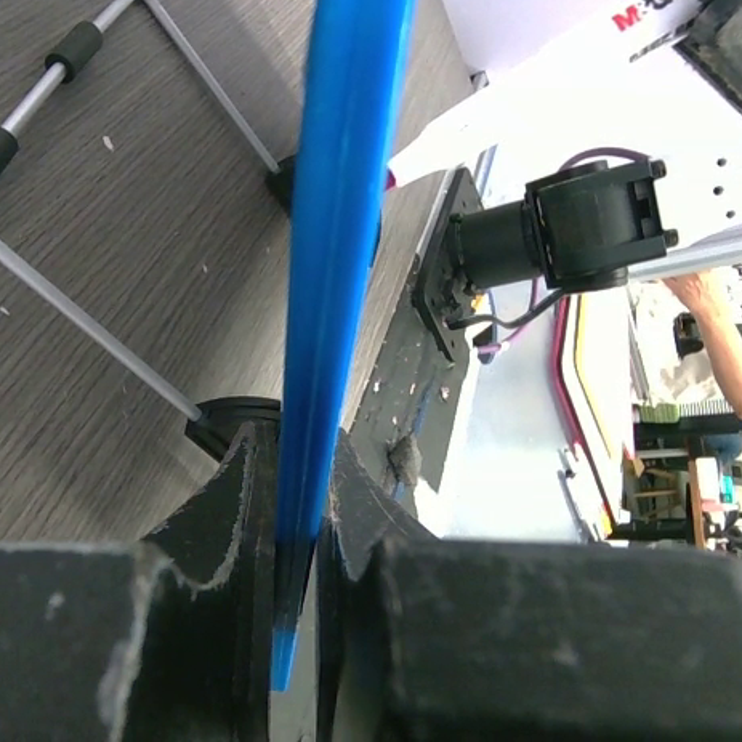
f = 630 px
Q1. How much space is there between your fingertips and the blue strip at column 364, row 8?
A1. Looks like 0.118 meters.

